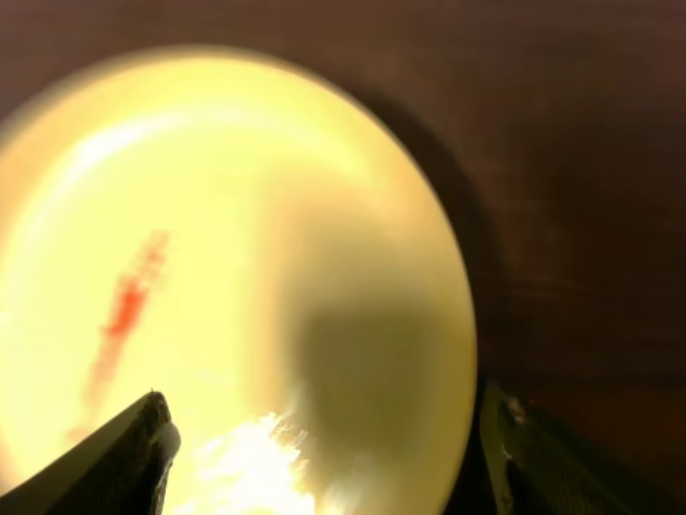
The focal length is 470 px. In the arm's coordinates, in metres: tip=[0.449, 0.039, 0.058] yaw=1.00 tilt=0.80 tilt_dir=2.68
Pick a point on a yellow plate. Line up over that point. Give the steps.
Yellow plate: pixel (175, 272)
Where the gripper would land: (334, 429)
Error right in the image ≈ -0.052 m
Error up in the image ≈ 0.048 m
Image right, in the arm's axes = (cos(yaw), sin(yaw)) = (cos(1.00), sin(1.00)) = (0.540, 0.841)
Image up, in the arm's axes = (-sin(yaw), cos(yaw)) = (-0.841, 0.540)
Move = error right · image right + error up · image up = -0.052 · (0.540, 0.841) + 0.048 · (-0.841, 0.540) = (-0.068, -0.018) m
Goal = tip + move = (0.449, 0.039) + (-0.068, -0.018) = (0.381, 0.021) m
Distance to move = √((-0.068)² + (-0.018)²) = 0.070 m
Lined up before moving (within 0.02 m)? 0.070 ≥ 0.02, so no
